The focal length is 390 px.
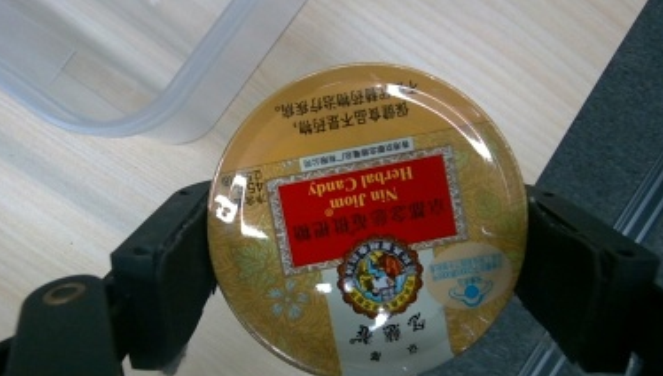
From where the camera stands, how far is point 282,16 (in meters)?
0.245

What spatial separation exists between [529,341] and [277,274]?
115.5 centimetres

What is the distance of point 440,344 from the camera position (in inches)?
2.86

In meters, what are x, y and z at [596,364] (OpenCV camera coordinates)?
(0.046, 0.031, 0.067)

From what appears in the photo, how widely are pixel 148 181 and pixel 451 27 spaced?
0.222m

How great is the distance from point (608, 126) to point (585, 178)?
0.496 feet

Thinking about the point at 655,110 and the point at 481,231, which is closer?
the point at 481,231

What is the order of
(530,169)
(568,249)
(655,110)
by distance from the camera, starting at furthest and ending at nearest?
(655,110)
(530,169)
(568,249)

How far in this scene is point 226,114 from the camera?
24.2cm

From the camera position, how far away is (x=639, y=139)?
1.017 meters

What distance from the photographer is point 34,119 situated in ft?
0.751

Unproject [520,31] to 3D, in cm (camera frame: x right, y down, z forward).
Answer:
(13.1, -10.9, 26.4)

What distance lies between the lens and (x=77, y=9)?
9.07 inches

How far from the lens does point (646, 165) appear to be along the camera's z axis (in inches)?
40.13

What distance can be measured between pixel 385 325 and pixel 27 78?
265mm

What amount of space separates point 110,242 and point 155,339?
201 mm

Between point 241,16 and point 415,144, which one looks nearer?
point 415,144

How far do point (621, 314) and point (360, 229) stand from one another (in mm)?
44

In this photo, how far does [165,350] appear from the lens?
66mm

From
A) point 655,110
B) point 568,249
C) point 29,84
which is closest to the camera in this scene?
point 568,249

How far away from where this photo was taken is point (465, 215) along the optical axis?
72mm

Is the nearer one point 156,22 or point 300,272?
point 300,272

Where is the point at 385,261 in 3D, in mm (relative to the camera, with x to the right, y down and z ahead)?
(10, 13, 71)
